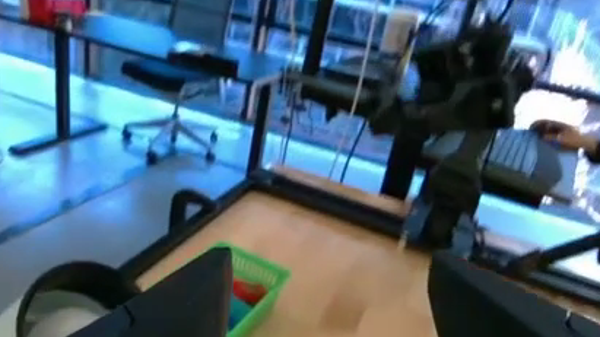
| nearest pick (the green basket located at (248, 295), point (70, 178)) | the green basket located at (248, 295) |
